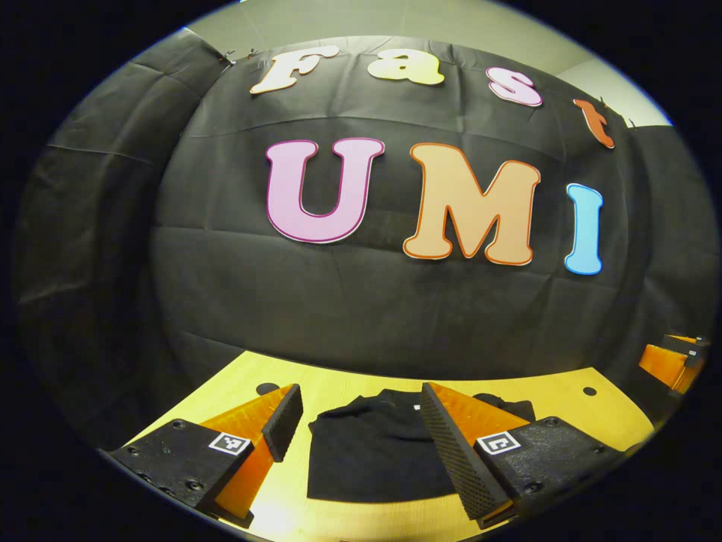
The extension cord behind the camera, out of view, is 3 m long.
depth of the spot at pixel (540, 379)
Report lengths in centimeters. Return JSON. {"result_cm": 48.6}
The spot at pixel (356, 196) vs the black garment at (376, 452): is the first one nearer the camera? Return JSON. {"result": false}
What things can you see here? Gripper fingers, black garment, table, colorful letters, dark backdrop, square markers, another orange-and-black device
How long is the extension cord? The extension cord is 3 m long.
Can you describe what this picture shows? A fisheye view from a gripper shows a black garment on a yellowish table, with colorful letters spelling "Fast UMI" on a dark cloth backdrop.
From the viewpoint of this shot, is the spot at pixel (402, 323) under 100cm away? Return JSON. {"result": true}
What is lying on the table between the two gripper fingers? A folded black garment
